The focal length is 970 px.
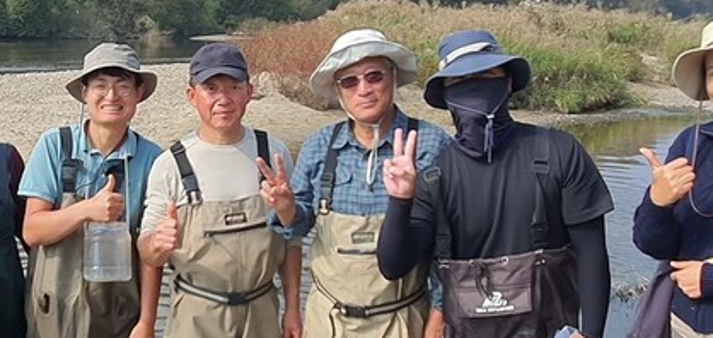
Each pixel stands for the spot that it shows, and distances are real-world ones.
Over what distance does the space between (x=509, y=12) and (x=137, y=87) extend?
22.6 metres

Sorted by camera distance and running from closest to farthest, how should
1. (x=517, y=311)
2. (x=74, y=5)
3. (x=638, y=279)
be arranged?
1. (x=517, y=311)
2. (x=638, y=279)
3. (x=74, y=5)

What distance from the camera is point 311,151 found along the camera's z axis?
159 inches

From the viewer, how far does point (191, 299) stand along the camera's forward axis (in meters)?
3.96

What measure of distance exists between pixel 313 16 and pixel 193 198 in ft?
238

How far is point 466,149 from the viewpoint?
363cm

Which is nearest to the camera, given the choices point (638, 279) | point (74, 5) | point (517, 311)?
point (517, 311)

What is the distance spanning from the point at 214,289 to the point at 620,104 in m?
20.7

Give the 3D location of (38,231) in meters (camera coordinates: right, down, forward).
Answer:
(-1.28, 0.25, 3.79)

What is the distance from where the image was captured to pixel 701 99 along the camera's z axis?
361cm

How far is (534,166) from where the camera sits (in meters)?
3.56

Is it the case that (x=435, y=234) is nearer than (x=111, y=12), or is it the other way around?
(x=435, y=234)

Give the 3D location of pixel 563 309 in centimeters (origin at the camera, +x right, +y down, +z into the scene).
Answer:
(73, 51, 362)

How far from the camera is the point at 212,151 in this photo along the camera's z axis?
394 cm

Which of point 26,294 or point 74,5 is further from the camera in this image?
point 74,5

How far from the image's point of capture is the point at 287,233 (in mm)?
3902

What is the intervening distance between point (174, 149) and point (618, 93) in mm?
20578

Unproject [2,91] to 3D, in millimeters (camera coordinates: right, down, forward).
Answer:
(-8207, -1821, 21740)

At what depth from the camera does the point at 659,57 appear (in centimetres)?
3040

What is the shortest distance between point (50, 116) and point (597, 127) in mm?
10977

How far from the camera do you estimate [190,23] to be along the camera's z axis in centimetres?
6399

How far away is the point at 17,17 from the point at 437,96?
2110 inches

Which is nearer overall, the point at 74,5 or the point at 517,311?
the point at 517,311
